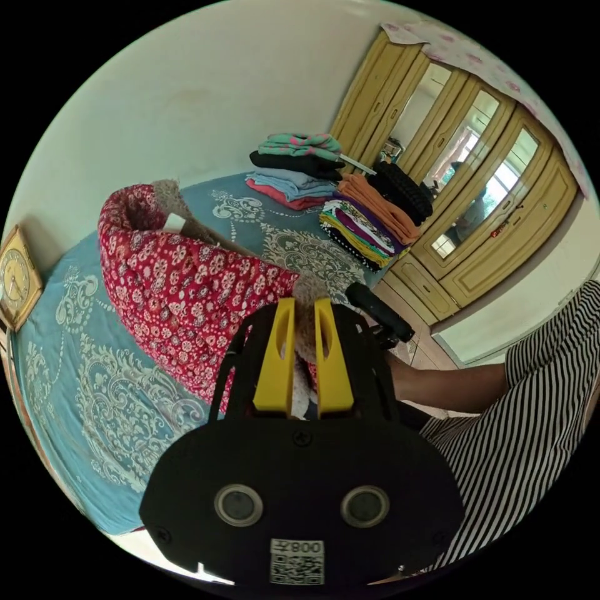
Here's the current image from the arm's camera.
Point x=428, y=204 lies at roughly thirty inches from the camera.
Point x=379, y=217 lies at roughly twenty-six inches from the camera.
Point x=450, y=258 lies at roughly forty-seven inches from the camera.
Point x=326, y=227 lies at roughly thirty-two inches from the camera.
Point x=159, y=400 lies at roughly twelve inches from the camera.
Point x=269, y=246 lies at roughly twenty-six inches from the camera.
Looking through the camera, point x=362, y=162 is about forty-five inches away.
